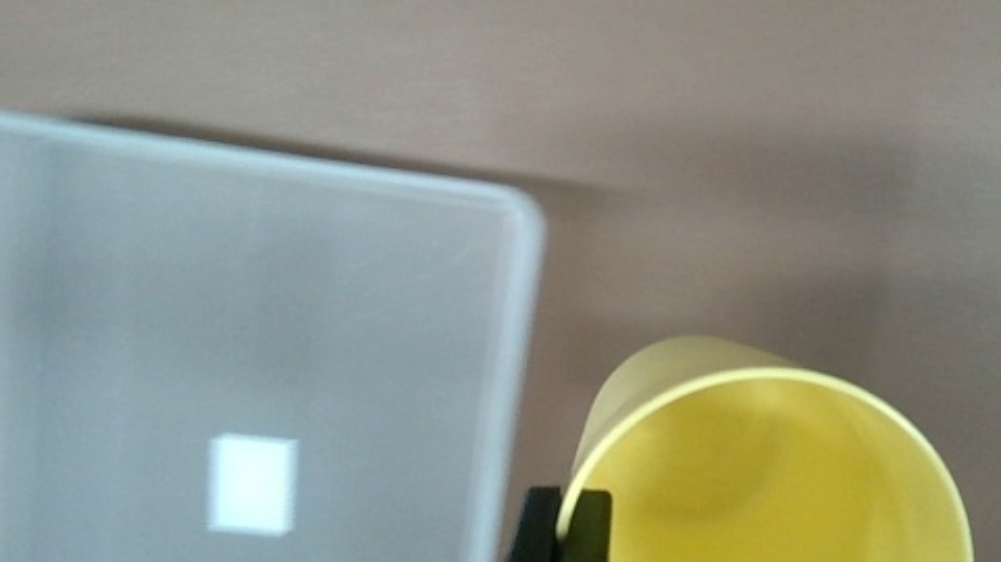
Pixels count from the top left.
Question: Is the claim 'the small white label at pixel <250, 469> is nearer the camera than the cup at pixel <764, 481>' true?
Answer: no

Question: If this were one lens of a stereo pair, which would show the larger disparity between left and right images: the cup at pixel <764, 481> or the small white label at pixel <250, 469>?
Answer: the cup

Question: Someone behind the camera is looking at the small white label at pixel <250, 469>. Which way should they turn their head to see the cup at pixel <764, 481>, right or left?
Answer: right

